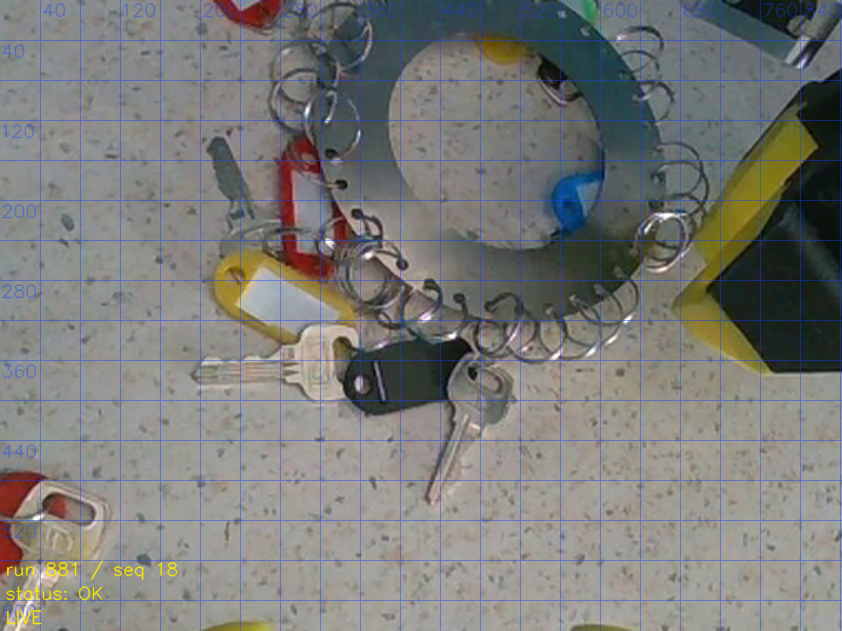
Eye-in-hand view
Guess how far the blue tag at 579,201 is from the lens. 31.9 cm
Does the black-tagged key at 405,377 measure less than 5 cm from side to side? yep
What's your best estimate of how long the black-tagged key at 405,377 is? 3.9 cm
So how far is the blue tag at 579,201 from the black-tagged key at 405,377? 9.8 cm
